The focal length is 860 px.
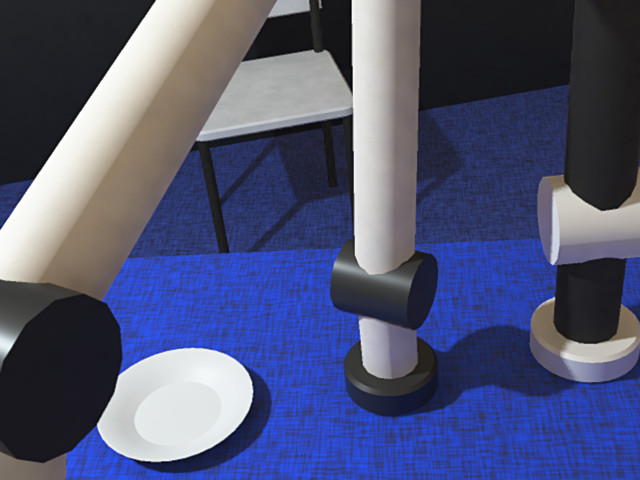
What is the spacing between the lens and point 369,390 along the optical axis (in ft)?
2.874

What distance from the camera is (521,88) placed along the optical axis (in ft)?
10.513

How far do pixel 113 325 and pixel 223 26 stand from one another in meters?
0.174

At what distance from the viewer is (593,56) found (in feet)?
2.394

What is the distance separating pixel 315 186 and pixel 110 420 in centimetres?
194.2

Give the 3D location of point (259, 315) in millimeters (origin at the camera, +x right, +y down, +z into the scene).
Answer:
(-73, 91, 1046)

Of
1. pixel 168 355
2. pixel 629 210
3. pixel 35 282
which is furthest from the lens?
pixel 168 355

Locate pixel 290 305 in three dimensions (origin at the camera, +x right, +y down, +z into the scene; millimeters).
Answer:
(-36, 80, 1056)

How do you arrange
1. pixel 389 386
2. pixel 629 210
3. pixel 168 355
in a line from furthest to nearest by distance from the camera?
pixel 168 355 → pixel 389 386 → pixel 629 210

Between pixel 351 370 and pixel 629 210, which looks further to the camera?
pixel 351 370

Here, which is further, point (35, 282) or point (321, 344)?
point (321, 344)

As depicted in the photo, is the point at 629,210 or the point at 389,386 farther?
the point at 389,386

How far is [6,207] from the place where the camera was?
9.464 feet

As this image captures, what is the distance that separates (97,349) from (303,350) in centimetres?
60.5

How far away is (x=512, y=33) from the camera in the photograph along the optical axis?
307.7 centimetres

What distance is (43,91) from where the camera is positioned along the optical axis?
9.403 ft

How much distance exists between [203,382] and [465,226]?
1.680m

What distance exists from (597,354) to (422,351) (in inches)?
7.00

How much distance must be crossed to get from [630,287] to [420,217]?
1.573 m

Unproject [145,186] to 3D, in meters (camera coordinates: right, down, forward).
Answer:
(-0.086, -0.026, 0.425)

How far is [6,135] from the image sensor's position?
2924 mm

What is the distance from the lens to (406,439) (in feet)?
2.823

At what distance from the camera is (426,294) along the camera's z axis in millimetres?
842
